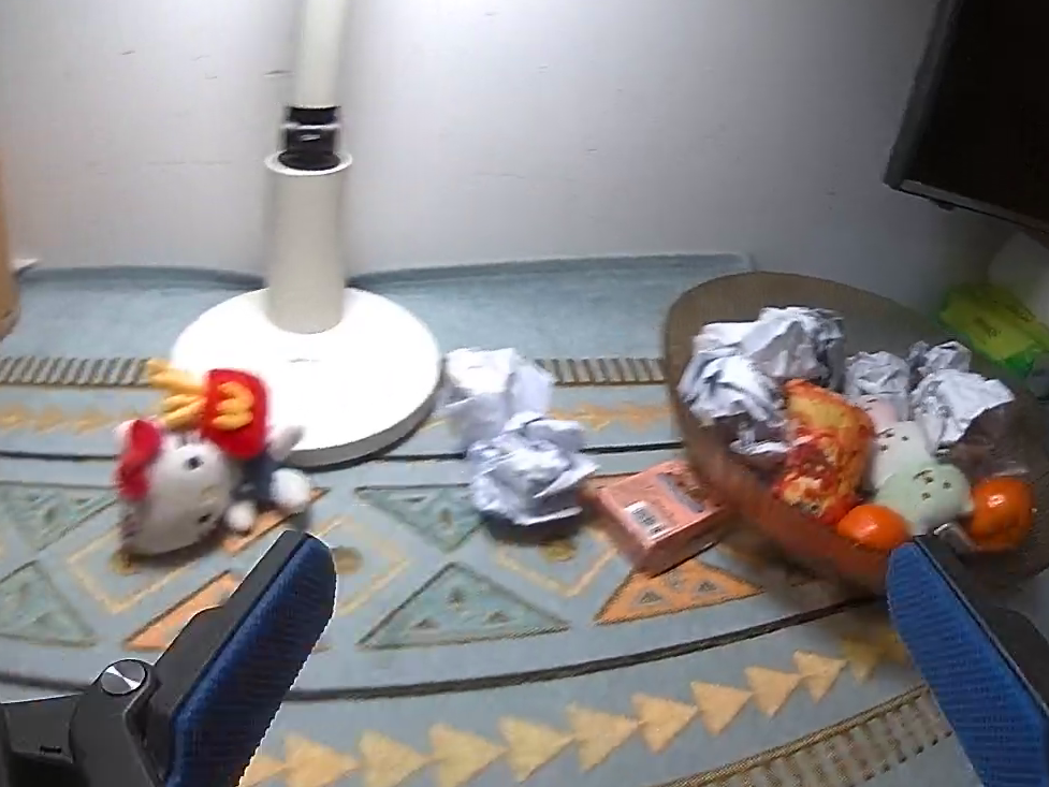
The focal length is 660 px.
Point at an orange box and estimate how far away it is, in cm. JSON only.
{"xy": [661, 511], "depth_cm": 30.7}
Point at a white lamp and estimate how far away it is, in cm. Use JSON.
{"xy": [312, 318], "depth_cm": 36.2}
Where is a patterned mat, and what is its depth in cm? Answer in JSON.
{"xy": [506, 747], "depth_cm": 20.9}
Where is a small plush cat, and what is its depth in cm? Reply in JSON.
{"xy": [184, 468], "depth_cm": 22.4}
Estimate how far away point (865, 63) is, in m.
0.472
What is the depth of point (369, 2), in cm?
34.3
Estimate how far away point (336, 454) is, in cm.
30.1
